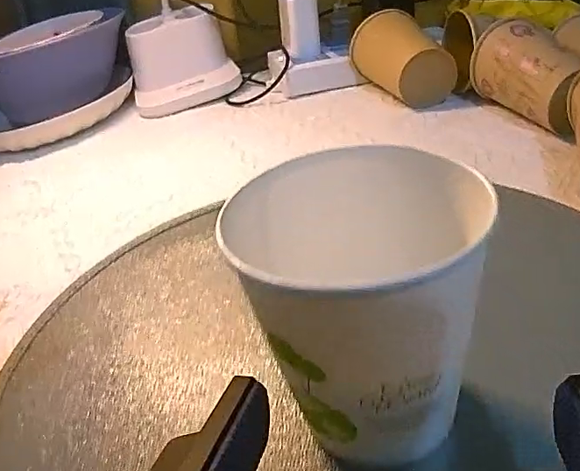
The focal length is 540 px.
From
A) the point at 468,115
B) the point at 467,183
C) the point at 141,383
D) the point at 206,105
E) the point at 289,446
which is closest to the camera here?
the point at 467,183

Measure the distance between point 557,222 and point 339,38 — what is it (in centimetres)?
30.2

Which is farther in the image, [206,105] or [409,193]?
[206,105]

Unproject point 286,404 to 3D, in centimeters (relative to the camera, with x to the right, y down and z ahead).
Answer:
(-0.3, 5.9, 18.5)

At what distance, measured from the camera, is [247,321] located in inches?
9.09

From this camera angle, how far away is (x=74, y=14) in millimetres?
502

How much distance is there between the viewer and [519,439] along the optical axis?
6.10 inches

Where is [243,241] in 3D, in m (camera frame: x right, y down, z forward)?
(-0.013, 0.001, 0.145)

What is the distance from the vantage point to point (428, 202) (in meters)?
0.154

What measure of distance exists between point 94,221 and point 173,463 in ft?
0.888

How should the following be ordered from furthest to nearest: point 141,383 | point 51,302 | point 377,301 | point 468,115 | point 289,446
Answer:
point 468,115 → point 51,302 → point 141,383 → point 289,446 → point 377,301

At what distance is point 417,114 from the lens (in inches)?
15.63

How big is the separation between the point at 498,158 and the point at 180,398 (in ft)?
0.800

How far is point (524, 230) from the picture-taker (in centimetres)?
25.1

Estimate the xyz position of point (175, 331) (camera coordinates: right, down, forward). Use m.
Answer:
(-0.051, 0.041, 0.233)

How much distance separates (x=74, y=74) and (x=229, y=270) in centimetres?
29.4

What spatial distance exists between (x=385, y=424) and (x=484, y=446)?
4.2 centimetres

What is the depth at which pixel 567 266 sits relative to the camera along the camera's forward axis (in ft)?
0.730

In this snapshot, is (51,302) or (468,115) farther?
(468,115)

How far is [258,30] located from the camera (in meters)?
0.505

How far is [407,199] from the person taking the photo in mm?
158

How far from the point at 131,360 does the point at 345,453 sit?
0.107 m
